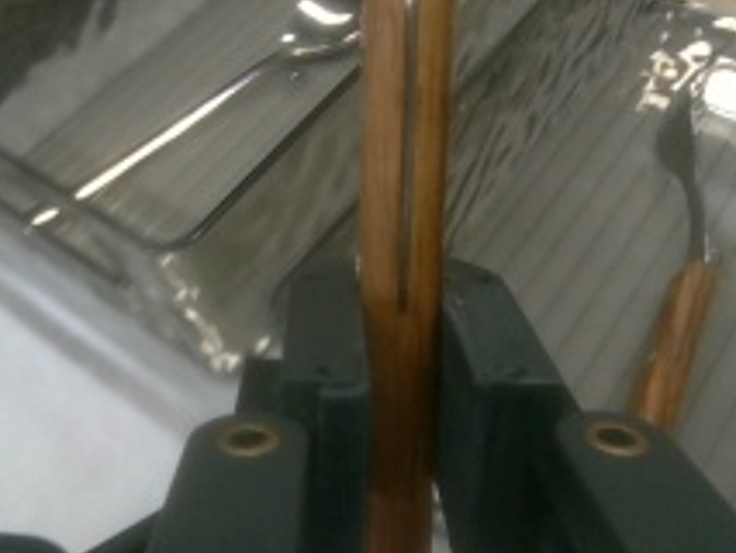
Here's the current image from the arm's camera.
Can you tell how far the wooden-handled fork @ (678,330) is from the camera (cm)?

23.1 centimeters.

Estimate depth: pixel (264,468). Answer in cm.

6.5 centimeters.

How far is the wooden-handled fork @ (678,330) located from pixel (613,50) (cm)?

14.1 centimeters.

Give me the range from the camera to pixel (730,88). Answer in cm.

30.6 centimeters.

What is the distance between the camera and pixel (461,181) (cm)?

23.8 centimeters.

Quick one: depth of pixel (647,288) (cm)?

25.6 centimeters.

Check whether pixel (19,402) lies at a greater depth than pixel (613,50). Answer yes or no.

No.

